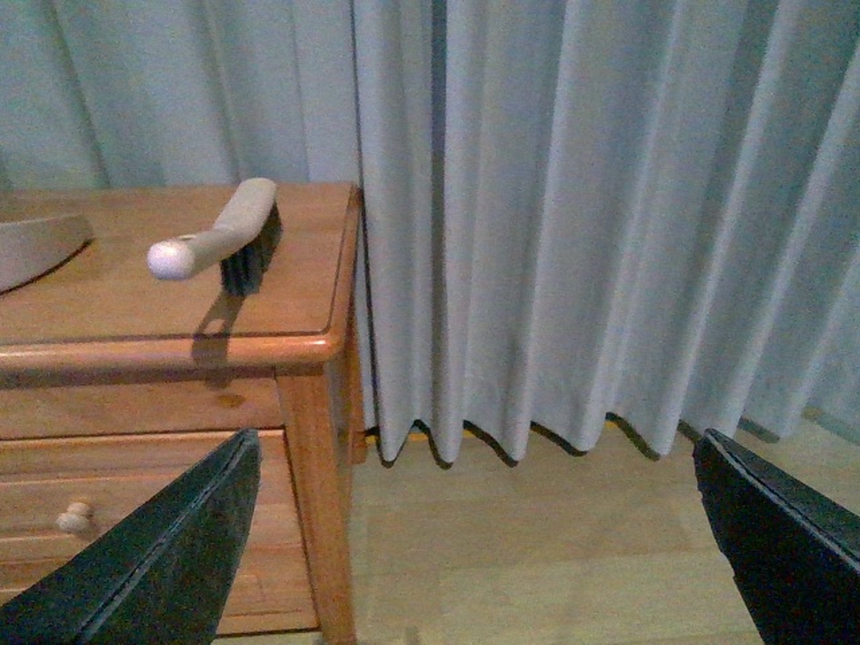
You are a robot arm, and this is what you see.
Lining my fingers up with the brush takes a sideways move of 15 centimeters left.
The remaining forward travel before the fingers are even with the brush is 31 centimeters.
